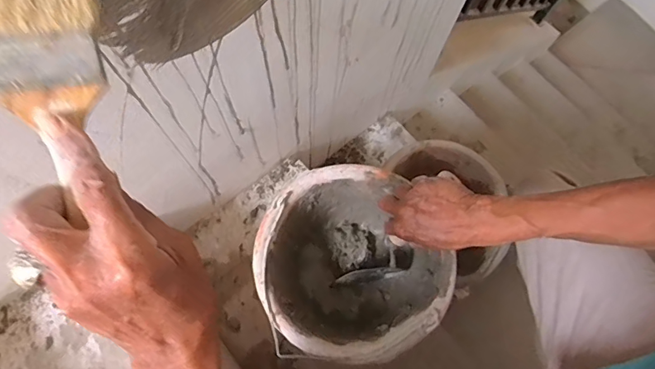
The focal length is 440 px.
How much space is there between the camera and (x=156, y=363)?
0.267 meters

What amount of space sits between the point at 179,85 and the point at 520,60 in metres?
1.424

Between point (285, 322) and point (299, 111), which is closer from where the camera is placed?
point (285, 322)

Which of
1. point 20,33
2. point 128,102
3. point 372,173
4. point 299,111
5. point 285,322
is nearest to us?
point 20,33

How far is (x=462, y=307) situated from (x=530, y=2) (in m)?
1.129

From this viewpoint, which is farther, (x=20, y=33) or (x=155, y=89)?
(x=155, y=89)

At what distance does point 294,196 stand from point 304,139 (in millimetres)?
190

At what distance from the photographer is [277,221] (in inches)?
22.86

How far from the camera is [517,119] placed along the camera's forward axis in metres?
1.414

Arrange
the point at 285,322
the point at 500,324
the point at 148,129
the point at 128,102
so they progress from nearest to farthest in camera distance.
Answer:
1. the point at 128,102
2. the point at 148,129
3. the point at 285,322
4. the point at 500,324

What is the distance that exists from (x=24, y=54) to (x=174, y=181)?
13.73 inches

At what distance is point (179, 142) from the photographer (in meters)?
0.503

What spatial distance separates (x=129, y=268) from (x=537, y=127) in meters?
1.433

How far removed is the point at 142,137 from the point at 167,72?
0.084 m

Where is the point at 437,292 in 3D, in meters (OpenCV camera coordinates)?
(0.139, 0.136, 0.562)

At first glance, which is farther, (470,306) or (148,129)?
(470,306)

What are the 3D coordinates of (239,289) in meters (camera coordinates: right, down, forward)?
(-0.139, 0.166, 0.700)

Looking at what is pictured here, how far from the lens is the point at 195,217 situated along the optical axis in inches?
26.90

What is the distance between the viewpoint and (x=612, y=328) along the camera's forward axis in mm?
495

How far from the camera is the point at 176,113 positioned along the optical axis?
457 mm

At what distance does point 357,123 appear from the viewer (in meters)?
0.858

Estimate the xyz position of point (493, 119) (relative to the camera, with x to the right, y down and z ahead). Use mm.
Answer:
(517, -204, 1400)

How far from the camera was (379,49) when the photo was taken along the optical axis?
2.245 feet
